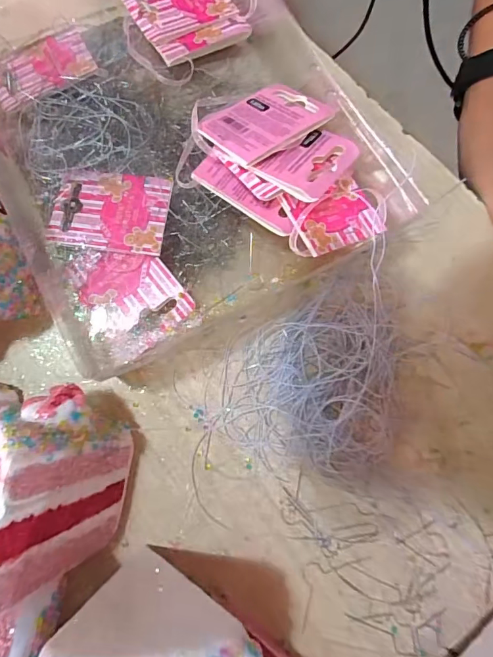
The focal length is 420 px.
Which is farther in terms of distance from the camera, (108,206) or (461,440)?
(461,440)

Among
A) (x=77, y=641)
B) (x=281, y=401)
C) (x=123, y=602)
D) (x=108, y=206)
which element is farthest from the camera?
(x=281, y=401)

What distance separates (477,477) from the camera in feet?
0.781

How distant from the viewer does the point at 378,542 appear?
229mm

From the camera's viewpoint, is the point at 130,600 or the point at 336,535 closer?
the point at 130,600

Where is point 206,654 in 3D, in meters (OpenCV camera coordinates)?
(-0.014, 0.090, 0.136)

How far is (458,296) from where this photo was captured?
0.245 meters

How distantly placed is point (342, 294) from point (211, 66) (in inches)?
6.12

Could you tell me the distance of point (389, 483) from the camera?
0.230 m

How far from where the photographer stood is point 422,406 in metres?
0.238

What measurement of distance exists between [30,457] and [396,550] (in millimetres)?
178

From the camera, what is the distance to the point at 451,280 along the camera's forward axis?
0.801ft

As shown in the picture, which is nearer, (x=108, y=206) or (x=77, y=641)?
(x=77, y=641)

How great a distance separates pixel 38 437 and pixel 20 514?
24mm

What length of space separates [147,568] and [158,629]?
0.044 meters

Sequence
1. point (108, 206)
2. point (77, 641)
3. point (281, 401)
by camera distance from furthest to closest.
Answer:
point (281, 401), point (108, 206), point (77, 641)

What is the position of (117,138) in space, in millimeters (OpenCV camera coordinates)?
(-70, -104, 203)

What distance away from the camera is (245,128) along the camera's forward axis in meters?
0.202

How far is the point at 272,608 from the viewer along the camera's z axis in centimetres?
21.9

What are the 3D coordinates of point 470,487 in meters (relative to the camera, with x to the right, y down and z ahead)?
(0.104, 0.072, 0.237)

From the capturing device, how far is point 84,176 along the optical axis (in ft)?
0.662

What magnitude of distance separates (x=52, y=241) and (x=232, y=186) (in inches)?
3.74

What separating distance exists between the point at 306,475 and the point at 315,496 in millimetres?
10
